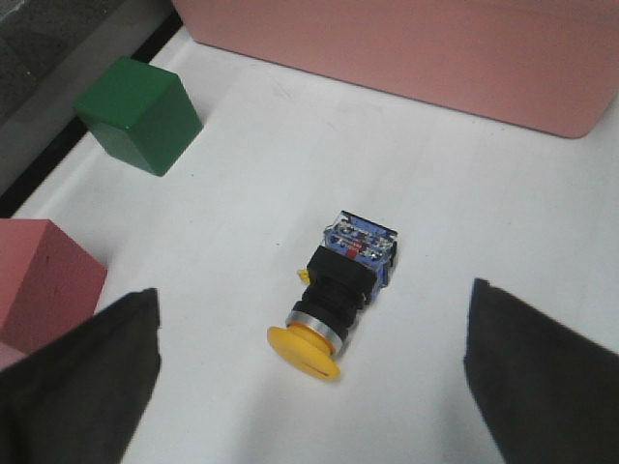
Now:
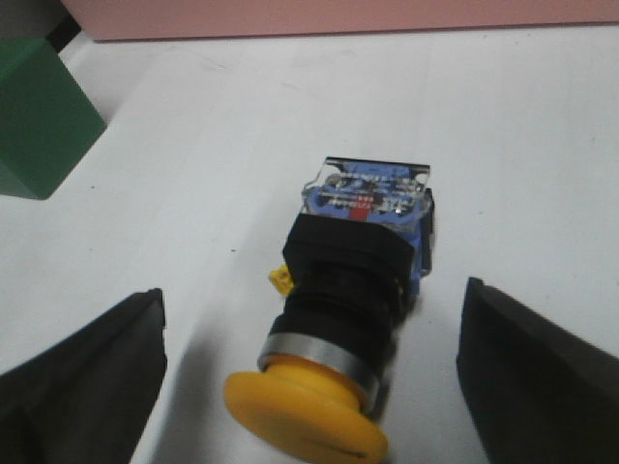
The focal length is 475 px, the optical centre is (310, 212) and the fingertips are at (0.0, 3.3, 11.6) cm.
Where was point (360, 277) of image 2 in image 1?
[344, 290]
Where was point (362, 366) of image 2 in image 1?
[335, 335]
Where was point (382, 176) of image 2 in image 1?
[369, 232]
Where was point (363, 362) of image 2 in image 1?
[335, 333]
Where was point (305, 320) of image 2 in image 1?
[310, 308]
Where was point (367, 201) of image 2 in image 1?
[357, 247]
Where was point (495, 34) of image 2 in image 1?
[481, 122]
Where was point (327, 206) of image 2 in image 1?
[335, 244]
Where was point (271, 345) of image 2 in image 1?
[292, 315]
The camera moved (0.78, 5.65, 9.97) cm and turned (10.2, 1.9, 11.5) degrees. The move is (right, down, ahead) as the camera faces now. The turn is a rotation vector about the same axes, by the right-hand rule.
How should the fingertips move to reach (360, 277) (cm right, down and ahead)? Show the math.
In image 1: (344, 290)
Lens distortion: small
Without the rotation = (344, 290) rotated by (-10.2, -1.9, -11.5) degrees = (354, 372)
Shift in y = 372 - 277 = 95 px
Pixels from centre = 372 - 212 = 160 px
Depth = (focal length * move down - pixels from centre * move ahead) / shift = (475 * 5.65 - 160 * 9.97) / 95 = (2683.75 - 1595.2) / 95 = 1088.55 / 95 = 11.5 cm
Right of the camera = (x - centre x) * depth / focal length = (360 - 310) * 11.5 / 475 = 1.2 cm
Down from the camera = (y - centre y) * depth / focal length = (277 - 212) * 11.5 / 475 = 1.6 cm
Offset = (right, down, depth) - fingertips = (1.2, 1.6, 11.5) - (0.0, 3.3, 11.6) = (1.2, -1.7, -0.1) cm
Between the fingers? maybe
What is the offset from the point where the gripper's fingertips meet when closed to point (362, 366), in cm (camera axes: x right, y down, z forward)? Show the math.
In image 1: (335, 335)
Lens distortion: small
Without the rotation = (335, 335) rotated by (-10.2, -1.9, -11.5) degrees = (355, 423)
Shift in y = 423 - 366 = 57 px
Pixels from centre = 423 - 212 = 211 px
Depth = (focal length * move down - pixels from centre * move ahead) / shift = (475 * 5.65 - 211 * 9.97) / 57 = (2683.75 - 2103.67) / 57 = 580.08 / 57 = 10.2 cm
Right of the camera = (x - centre x) * depth / focal length = (362 - 310) * 10.2 / 475 = 1.1 cm
Down from the camera = (y - centre y) * depth / focal length = (366 - 212) * 10.2 / 475 = 3.3 cm
Offset = (right, down, depth) - fingertips = (1.1, 3.3, 10.2) - (0.0, 3.3, 11.6) = (1.1, 0.0, -1.4) cm
Between the fingers? yes
